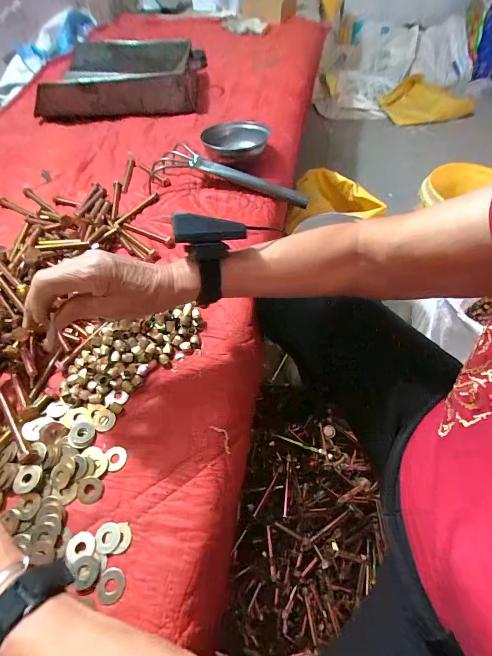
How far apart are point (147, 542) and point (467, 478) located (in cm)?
28.4

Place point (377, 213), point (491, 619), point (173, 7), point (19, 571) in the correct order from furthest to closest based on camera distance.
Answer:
1. point (173, 7)
2. point (377, 213)
3. point (19, 571)
4. point (491, 619)

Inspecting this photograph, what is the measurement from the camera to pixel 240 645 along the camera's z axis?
538mm

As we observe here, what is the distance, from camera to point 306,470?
0.558m

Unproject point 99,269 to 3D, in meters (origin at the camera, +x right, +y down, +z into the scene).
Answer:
(-0.122, -0.049, 0.260)

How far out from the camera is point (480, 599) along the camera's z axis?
192 mm

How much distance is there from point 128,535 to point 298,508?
0.301 meters

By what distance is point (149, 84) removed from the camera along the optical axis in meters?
0.746

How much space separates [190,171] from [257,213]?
160 millimetres

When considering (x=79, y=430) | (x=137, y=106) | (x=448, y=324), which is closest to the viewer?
(x=79, y=430)

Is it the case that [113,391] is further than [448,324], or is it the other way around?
[448,324]

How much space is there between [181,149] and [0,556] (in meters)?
0.633

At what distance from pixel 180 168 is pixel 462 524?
2.148 ft

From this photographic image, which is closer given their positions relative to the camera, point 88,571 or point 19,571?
point 19,571

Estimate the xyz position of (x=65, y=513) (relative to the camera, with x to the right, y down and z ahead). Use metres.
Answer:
(-0.178, 0.183, 0.307)

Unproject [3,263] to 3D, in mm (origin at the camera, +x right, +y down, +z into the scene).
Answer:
(-332, -88, 426)

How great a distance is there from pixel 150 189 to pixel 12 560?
1.903 ft

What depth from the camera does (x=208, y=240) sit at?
293 mm

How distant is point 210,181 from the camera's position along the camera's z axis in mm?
579

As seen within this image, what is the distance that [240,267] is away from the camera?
0.309 m

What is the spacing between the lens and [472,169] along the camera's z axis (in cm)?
109.5

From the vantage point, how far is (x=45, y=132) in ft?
2.414
